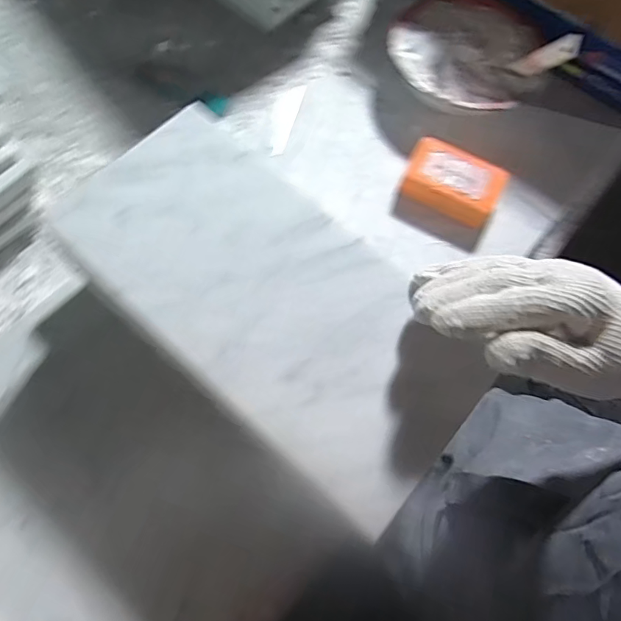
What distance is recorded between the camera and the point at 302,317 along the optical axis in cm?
32.3

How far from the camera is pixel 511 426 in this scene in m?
0.475

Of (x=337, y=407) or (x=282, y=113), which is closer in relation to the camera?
(x=337, y=407)

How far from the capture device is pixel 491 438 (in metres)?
0.472

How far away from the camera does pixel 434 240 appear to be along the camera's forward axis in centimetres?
49.3

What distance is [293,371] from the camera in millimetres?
308

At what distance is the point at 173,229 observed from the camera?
33.3 cm

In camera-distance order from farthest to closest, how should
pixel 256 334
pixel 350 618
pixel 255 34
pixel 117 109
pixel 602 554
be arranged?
pixel 255 34 > pixel 117 109 > pixel 350 618 > pixel 256 334 > pixel 602 554

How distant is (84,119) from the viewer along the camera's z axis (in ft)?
1.701

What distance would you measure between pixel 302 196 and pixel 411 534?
323 millimetres

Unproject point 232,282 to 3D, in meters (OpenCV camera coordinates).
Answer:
(-0.053, -0.019, 0.323)

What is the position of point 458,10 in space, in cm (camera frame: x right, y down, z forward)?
(16.3, -33.3, 54.4)

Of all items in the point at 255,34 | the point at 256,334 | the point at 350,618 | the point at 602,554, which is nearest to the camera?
the point at 602,554

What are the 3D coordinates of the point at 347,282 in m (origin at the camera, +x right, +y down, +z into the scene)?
(0.025, -0.019, 0.337)

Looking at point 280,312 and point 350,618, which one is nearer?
point 280,312

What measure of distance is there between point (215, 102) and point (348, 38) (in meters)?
0.192

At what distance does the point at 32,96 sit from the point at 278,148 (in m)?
0.287

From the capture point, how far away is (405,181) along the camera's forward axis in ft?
1.597

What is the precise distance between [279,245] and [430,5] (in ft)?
1.260

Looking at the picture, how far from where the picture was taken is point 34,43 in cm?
55.6

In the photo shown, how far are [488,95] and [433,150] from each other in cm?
9.4

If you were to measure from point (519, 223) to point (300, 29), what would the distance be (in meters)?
0.361

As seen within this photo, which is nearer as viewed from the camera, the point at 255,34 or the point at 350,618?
the point at 350,618
